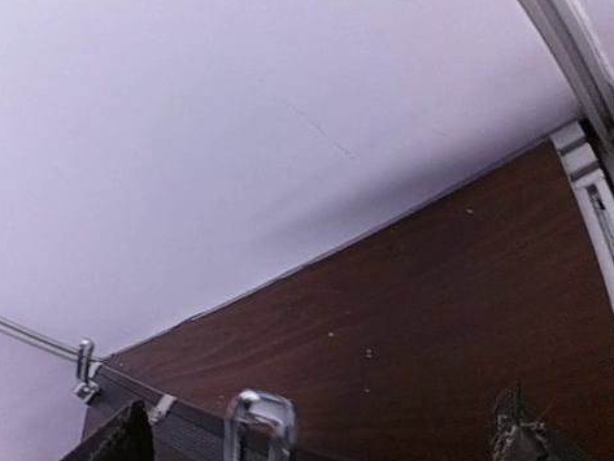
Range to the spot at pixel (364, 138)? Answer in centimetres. 36.8 centimetres
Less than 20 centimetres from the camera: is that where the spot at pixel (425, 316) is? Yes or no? no
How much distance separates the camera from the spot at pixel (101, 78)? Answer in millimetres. 326 millimetres
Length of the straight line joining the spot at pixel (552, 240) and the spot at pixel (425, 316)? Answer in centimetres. 12.6 centimetres
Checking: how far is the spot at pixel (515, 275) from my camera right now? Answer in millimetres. 315 millimetres
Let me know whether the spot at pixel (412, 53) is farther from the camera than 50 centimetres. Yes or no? no
